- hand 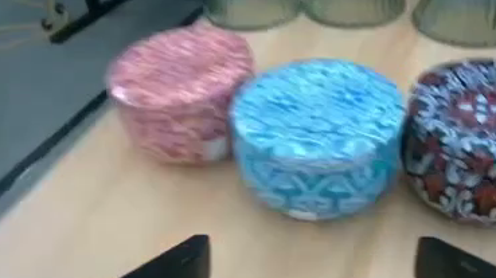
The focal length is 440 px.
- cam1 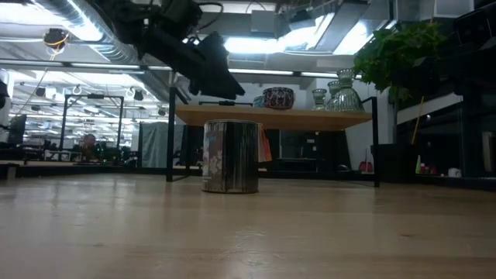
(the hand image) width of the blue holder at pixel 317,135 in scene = 5.8 centimeters
